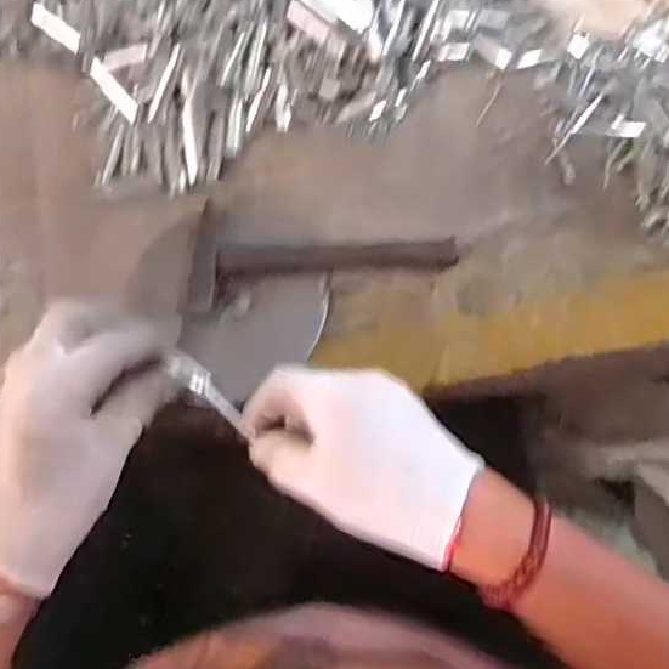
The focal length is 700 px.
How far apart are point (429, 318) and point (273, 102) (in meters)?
0.19

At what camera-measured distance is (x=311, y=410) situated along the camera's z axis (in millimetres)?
395

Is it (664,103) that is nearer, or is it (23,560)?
(23,560)

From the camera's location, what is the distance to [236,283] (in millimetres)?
451

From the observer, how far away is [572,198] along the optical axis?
1.594 feet

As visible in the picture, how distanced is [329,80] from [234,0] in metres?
0.09

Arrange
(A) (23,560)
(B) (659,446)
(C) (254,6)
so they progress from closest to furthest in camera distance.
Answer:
(A) (23,560) < (C) (254,6) < (B) (659,446)

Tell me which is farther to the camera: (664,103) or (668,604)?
(664,103)

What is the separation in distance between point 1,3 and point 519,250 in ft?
1.40

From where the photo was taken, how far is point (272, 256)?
456 mm

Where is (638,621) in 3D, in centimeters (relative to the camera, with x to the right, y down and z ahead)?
(15.9, 14.1, 40.9)

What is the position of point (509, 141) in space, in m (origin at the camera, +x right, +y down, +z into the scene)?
(0.129, -0.147, 0.496)

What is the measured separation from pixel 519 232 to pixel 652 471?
376 millimetres

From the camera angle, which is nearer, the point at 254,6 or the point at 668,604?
the point at 668,604

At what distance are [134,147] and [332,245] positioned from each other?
0.16m

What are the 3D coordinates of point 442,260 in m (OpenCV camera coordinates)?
(0.072, -0.056, 0.470)

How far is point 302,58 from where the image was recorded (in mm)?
471

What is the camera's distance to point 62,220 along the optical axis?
18.72 inches

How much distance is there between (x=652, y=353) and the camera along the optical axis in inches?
18.14

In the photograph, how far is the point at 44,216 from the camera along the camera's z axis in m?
0.48

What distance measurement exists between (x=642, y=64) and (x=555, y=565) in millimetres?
356

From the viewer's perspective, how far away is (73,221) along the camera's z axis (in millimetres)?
475

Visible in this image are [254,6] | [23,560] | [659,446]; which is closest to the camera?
[23,560]
